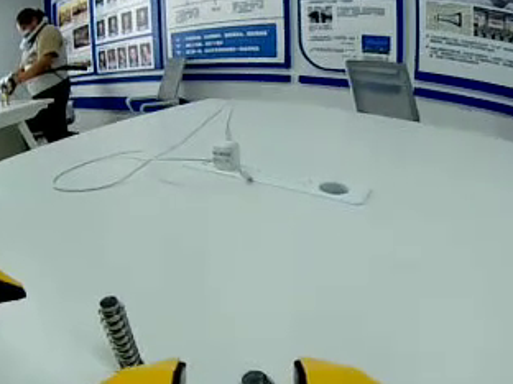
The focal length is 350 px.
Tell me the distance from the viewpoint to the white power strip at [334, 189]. Maybe 17.5 inches.
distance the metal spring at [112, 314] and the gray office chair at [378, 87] Around 57.1 inches.
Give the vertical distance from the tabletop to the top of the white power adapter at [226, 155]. Its top is 1.6 inches up.
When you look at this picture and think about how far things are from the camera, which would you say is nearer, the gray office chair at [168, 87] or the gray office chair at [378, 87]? The nearer one is the gray office chair at [378, 87].
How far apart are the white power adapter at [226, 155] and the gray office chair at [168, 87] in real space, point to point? I get 92.1 inches.
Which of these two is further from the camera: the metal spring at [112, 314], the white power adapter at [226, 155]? The more distant is the white power adapter.
